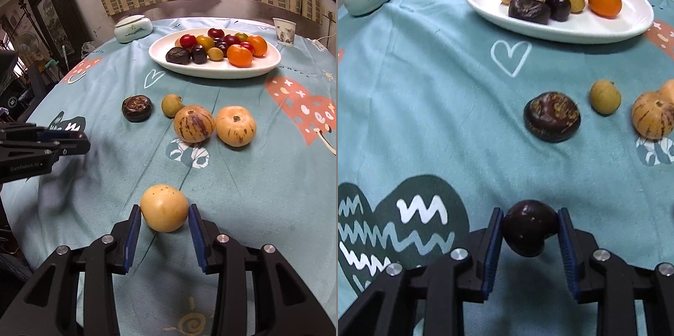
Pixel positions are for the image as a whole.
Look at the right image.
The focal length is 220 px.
Query: Do you know how wide the dark brown flat fruit near (x=552, y=117) is?
Options: 171 millimeters | 40 millimeters | 83 millimeters | 352 millimeters
Result: 40 millimeters
Query: How far off is the dark purple round fruit near (x=529, y=233) from whoever took this picture?
Options: 107 millimeters | 29 millimeters | 56 millimeters
Result: 107 millimeters
Query: Let's figure out how wide the dark purple round fruit near (x=529, y=233) is.
Options: 25 millimeters | 37 millimeters
Result: 25 millimeters
Query: Report the depth value at the small yellow-green fruit near (x=604, y=97).
Options: 166 millimeters | 80 millimeters
Result: 166 millimeters
